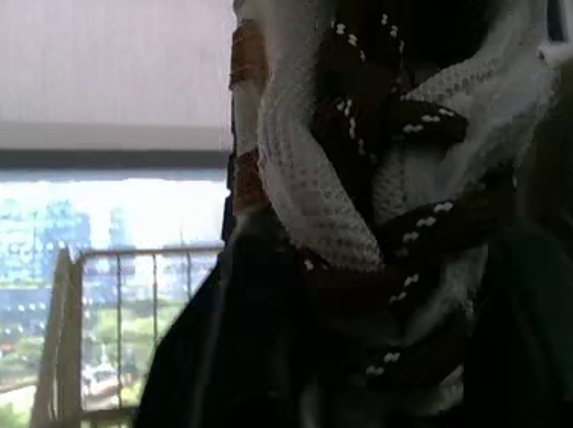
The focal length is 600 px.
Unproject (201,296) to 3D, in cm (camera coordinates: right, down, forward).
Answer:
(-1.0, 0.9, 7.1)

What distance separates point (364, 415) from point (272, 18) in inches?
2.03

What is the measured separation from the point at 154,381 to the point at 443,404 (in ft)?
0.11

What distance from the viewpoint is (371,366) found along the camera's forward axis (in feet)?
0.23

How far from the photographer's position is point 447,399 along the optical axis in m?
0.07

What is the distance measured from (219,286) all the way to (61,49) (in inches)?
39.90

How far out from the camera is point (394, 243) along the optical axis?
65 millimetres

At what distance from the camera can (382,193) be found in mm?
67

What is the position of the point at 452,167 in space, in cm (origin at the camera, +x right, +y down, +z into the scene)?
(1.9, -0.5, 6.6)

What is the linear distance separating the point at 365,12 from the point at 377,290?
35mm

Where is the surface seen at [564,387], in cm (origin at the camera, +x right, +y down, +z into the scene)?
(2.8, 1.7, 5.9)

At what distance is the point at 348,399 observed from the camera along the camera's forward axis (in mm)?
72

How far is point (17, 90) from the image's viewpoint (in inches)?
37.83

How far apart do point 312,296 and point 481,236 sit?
20 millimetres

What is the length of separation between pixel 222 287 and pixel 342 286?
14 mm

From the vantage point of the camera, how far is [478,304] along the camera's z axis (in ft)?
0.23

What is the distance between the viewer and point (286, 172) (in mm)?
67

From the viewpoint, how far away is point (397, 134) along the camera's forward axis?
0.07m
